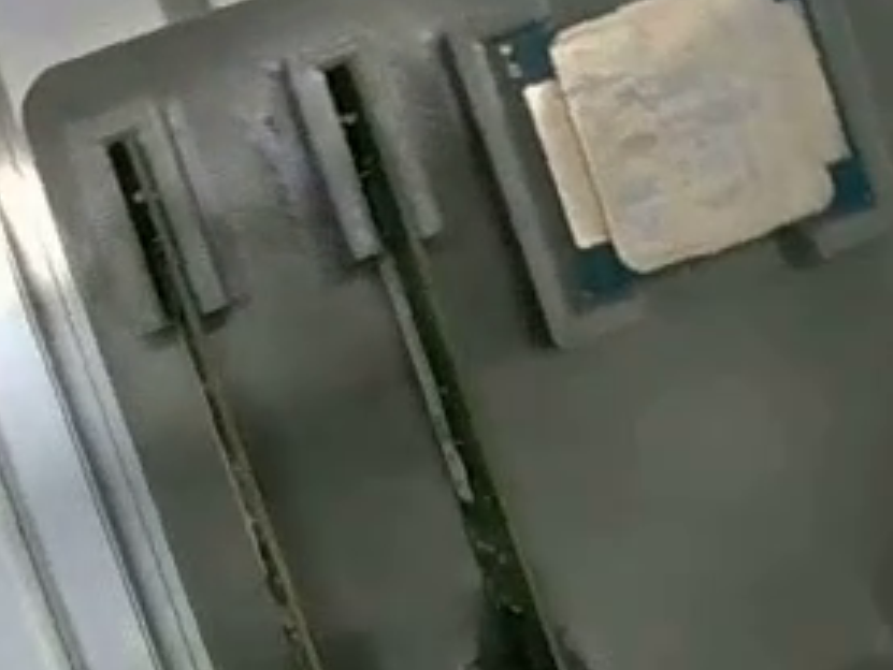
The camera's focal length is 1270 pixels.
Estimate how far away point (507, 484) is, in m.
0.224
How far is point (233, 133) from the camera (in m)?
0.222
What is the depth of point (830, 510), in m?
0.226
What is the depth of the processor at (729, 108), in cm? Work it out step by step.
Actual span: about 5.7 cm
Opposite edges: (523, 182), (842, 68)
Apparent span = sqrt((842 - 523)^2 + (182 - 68)^2) = 339 px
Distance = focal length * actual span / apparent span = 1270 * 5.7 / 339 = 21.4 cm
